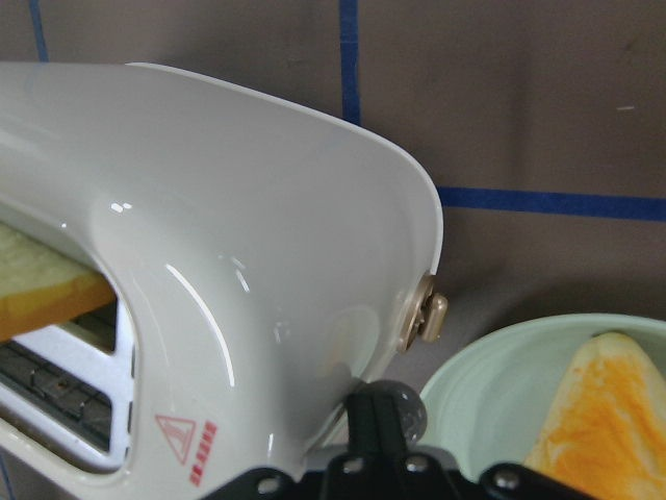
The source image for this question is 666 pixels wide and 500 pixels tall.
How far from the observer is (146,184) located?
12.5cm

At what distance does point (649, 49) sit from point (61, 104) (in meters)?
0.218

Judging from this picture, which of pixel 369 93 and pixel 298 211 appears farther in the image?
pixel 369 93

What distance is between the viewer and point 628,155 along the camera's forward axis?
206 millimetres

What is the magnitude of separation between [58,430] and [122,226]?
87 mm

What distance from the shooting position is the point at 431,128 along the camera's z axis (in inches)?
9.44

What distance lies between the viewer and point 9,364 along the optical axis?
0.570 ft

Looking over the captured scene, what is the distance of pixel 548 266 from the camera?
0.767 feet

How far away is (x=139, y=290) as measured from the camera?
120 mm

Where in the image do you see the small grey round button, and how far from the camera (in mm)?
(409, 409), 151 mm

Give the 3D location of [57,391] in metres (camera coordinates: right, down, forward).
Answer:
(-0.097, 0.050, 0.166)

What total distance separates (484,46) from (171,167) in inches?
6.17

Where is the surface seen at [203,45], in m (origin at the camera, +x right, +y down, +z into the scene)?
(-0.081, -0.119, 0.285)

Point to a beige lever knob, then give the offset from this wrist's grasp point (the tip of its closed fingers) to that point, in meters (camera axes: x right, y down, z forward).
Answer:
(429, 318), offset (0.029, -0.028, 0.053)

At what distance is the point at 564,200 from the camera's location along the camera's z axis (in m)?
0.222

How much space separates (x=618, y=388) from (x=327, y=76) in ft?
0.664

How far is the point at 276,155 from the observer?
0.162 metres

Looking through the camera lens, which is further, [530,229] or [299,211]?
[530,229]

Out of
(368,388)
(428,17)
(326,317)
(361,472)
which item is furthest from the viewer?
(428,17)
